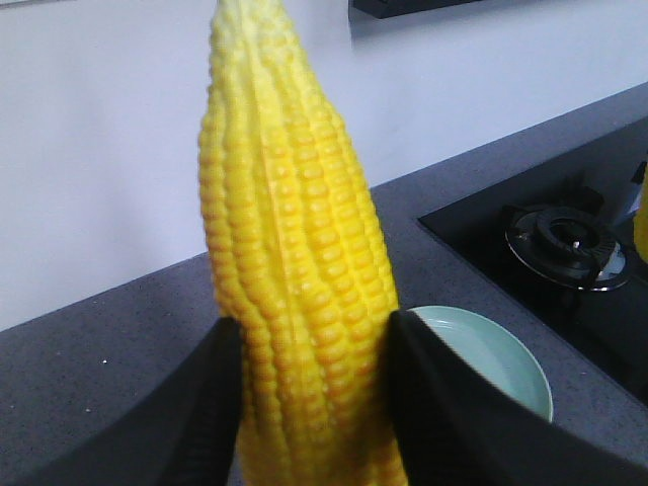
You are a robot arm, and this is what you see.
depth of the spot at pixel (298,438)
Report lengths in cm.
The spot at pixel (298,438) sits about 10.8 cm away.

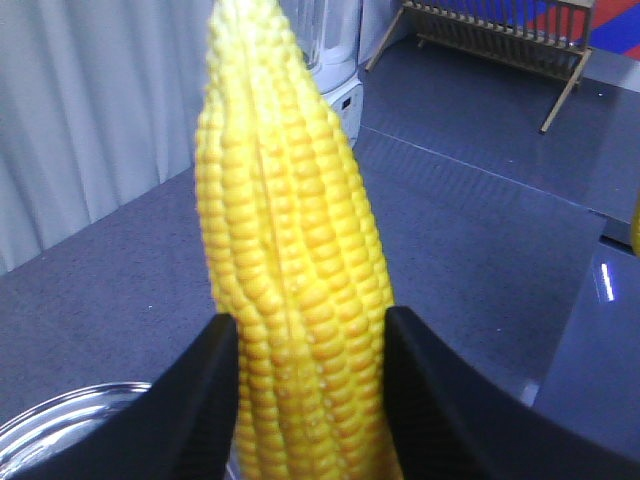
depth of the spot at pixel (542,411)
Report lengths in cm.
The spot at pixel (542,411) sits about 61.3 cm away.

